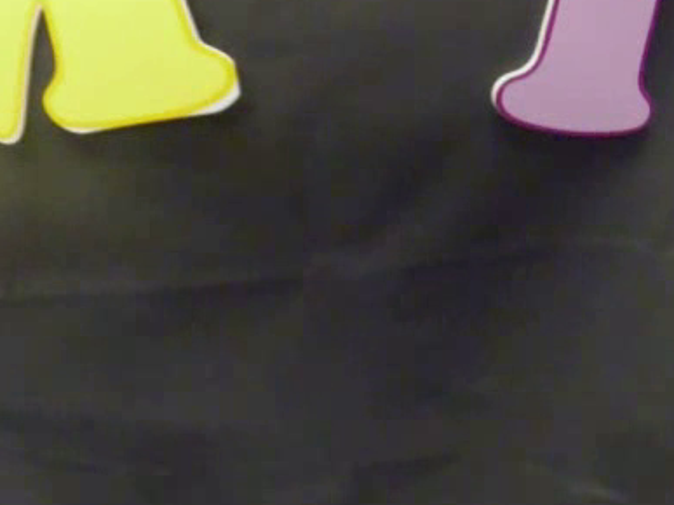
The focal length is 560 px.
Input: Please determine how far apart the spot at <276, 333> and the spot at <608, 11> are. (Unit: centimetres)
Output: 35.1 centimeters
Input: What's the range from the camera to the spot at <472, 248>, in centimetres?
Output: 38.3 centimeters
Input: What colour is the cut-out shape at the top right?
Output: It is light purple with a darker purple outline.
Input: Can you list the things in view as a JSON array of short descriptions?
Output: ["yellow letter-like cut-out", "purple letter-like cut-out", "dark wrinkled backdrop"]
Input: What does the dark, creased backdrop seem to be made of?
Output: It seems to be made of a thin, wrinkled sheet such as fabric or paper.
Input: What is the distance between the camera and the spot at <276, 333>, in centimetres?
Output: 42.3 centimeters
